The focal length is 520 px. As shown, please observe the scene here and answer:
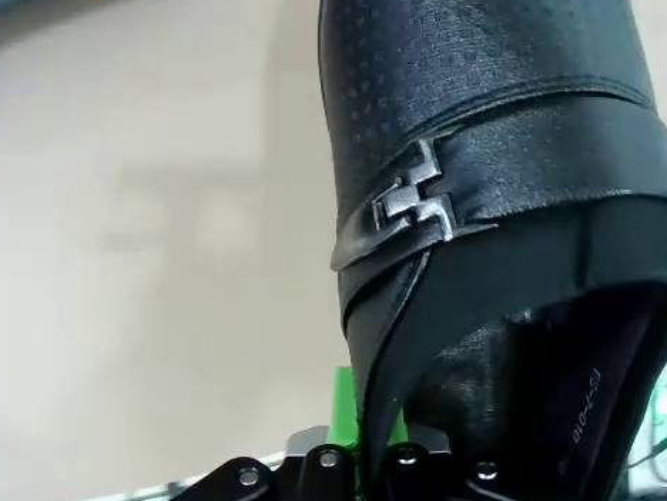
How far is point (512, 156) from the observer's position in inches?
3.43

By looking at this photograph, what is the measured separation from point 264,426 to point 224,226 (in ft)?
0.43

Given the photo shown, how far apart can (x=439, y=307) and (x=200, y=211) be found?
223 mm

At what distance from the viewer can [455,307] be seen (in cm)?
9.1

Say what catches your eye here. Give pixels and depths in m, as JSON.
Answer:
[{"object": "black shoe", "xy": [493, 99], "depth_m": 0.090}]

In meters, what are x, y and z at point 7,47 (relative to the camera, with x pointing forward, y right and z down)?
(0.253, -0.199, -0.123)

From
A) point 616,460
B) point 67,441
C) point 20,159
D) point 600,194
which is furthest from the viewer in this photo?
point 67,441

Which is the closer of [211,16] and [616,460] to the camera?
[616,460]

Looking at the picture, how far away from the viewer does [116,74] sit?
0.882 ft

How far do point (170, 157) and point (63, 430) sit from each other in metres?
0.19

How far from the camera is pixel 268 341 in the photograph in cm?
31.0

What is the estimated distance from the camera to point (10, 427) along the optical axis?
292 millimetres

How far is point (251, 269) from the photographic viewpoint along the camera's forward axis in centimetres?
30.1

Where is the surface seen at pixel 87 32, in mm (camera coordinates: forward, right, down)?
(261, -145, -128)

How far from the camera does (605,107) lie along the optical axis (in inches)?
3.38

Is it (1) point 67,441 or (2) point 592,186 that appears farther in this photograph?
(1) point 67,441

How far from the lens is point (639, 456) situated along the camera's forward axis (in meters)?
0.53

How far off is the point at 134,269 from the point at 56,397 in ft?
0.35
